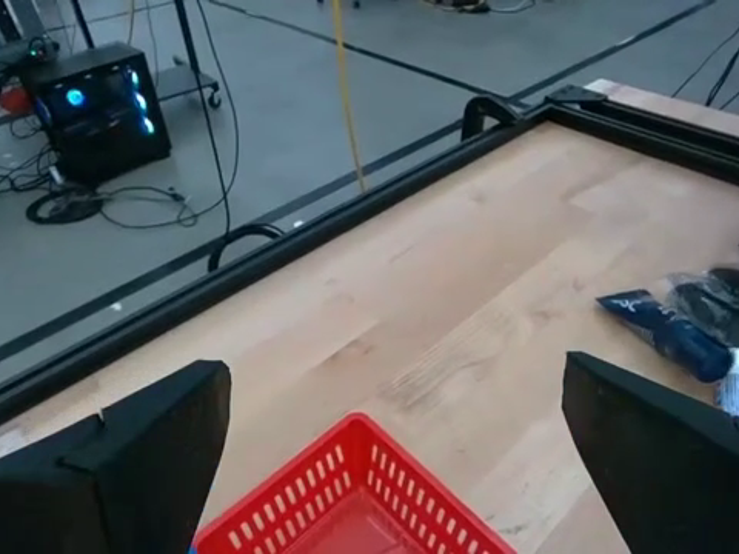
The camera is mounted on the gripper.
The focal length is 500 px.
pixel <193, 340> depth (millimeters):
405
nearer item, pixel <533, 40> vs pixel <676, 293>:
pixel <676, 293>
spatial distance pixel <676, 293> to pixel <447, 414> (millimeters):
202
pixel <635, 522> / pixel <530, 40> distance (millimeters):
3919
pixel <530, 40> vs pixel <40, 142> closest:
pixel <40, 142>
pixel <447, 414> camera distance (millimeters):
349
pixel <635, 522> depth (millimeters):
84
